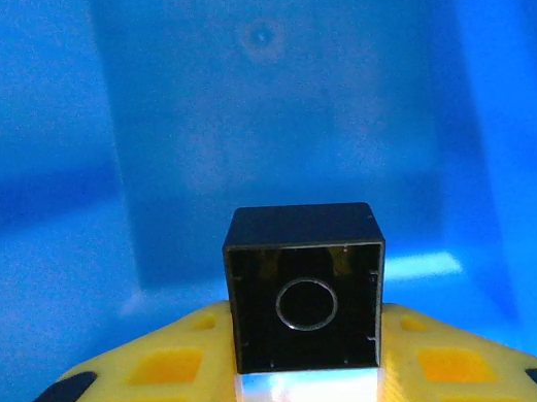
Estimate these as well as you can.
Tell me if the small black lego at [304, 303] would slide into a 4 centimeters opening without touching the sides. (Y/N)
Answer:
Y
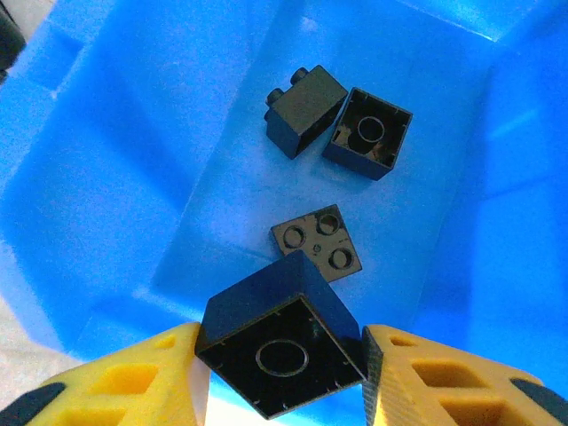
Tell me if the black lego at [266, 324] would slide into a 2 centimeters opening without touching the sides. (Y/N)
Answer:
N
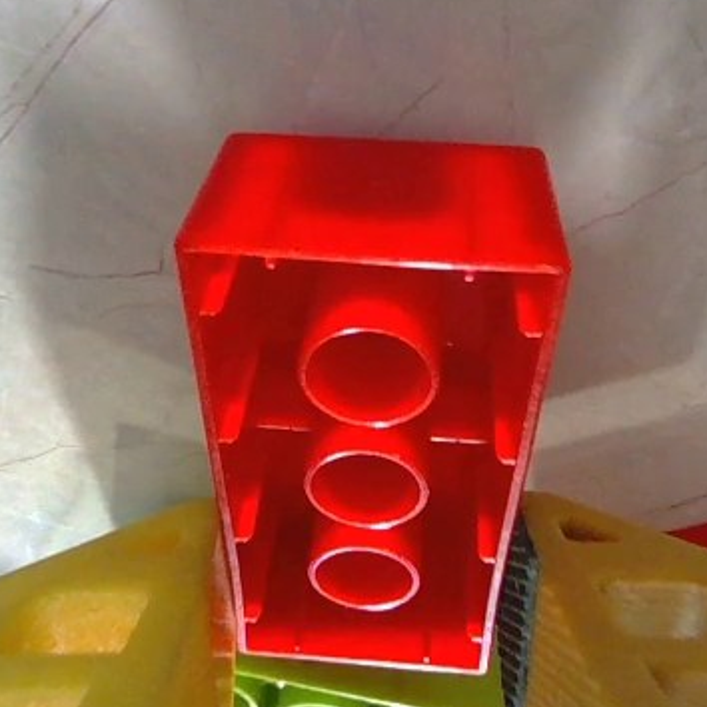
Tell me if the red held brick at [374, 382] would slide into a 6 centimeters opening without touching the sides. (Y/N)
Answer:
Y
